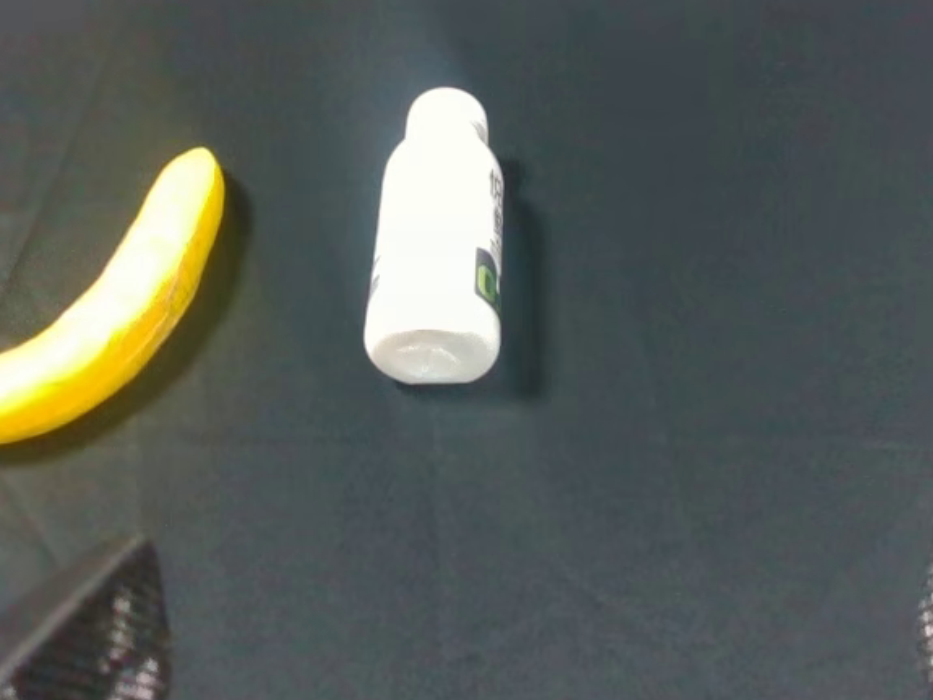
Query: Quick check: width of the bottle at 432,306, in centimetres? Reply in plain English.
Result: The width across the bottle at 432,306 works out to 5.6 centimetres.
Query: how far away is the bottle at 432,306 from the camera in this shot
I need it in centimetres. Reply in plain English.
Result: From the lens, the bottle at 432,306 is about 40.9 centimetres away.
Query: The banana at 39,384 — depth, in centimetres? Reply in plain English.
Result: The camera sees the banana at 39,384 at a depth of 41.1 centimetres.
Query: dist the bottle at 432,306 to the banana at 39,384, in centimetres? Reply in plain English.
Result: The vector from the bottle at 432,306 to the banana at 39,384 has a length of 16.5 centimetres.
